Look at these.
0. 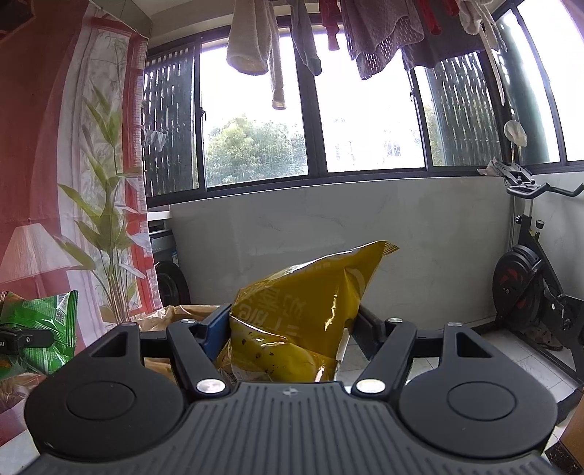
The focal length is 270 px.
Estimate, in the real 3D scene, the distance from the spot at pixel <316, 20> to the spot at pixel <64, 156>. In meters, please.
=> They're about 1.87 m apart.
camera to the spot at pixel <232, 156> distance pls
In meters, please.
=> About 1.64 m.
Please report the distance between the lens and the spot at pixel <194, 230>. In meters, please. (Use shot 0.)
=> 1.57 m or so.
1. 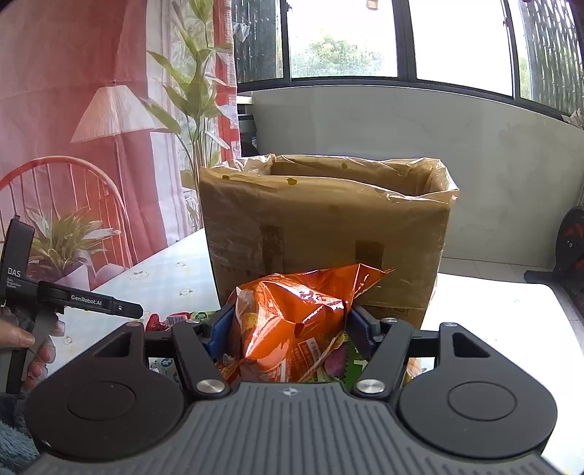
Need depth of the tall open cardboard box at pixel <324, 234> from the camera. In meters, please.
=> The tall open cardboard box at pixel <324, 234> sits about 0.27 m away.
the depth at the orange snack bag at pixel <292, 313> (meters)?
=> Roughly 0.11 m.
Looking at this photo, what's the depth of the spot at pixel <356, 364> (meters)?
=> Close to 0.20 m.
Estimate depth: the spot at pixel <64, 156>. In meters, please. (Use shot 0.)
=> About 0.52 m from the camera.
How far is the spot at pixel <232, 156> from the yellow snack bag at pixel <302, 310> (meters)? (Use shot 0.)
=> About 1.67 m, straight-line.
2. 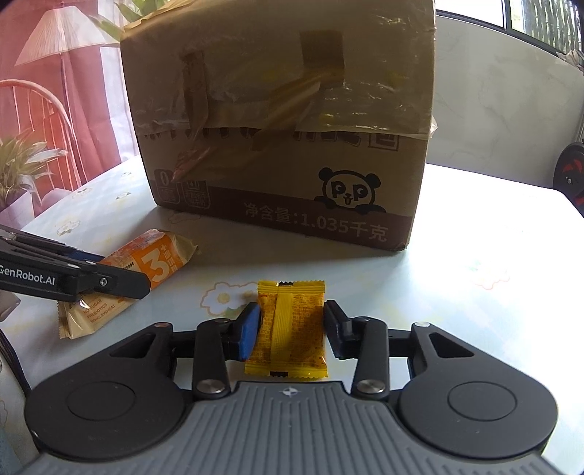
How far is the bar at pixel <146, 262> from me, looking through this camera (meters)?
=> Approximately 0.18 m.
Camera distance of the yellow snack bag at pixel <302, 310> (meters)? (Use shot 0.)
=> The depth is 0.11 m.
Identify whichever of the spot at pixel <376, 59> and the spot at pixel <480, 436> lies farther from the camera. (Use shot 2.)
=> The more distant is the spot at pixel <376, 59>.
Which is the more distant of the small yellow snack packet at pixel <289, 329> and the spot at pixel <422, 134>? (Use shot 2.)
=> The spot at pixel <422, 134> is deeper.
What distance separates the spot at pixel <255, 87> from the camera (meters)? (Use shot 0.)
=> I'd say 1.57 m.
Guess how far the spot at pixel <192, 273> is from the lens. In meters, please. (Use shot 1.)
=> 0.54 m, roughly.
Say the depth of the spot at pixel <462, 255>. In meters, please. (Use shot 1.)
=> Estimated at 1.46 m.
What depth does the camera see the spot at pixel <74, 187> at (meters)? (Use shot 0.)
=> It's about 0.56 m away.
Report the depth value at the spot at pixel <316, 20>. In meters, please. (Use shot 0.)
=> 1.50 m, roughly.
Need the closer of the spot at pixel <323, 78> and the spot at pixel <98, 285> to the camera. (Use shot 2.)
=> The spot at pixel <98, 285> is the nearer one.
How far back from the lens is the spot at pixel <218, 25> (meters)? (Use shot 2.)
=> Around 0.15 m.
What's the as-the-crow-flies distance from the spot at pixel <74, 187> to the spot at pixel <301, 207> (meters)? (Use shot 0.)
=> My estimate is 1.15 m.
